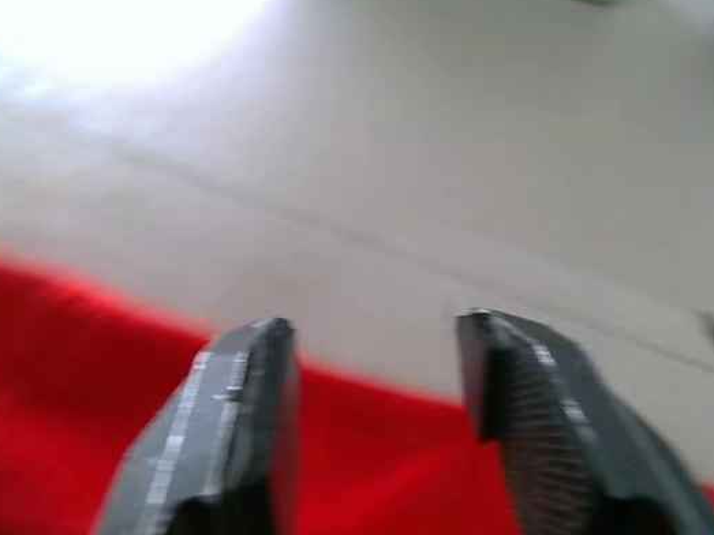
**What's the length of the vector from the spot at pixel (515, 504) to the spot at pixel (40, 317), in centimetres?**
13.8

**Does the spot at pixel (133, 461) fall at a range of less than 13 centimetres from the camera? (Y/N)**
Y

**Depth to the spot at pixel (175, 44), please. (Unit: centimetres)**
27.0

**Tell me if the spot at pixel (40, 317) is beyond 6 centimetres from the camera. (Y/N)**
Y

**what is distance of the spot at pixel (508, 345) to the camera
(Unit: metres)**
0.081

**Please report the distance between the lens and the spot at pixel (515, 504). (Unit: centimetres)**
8.1

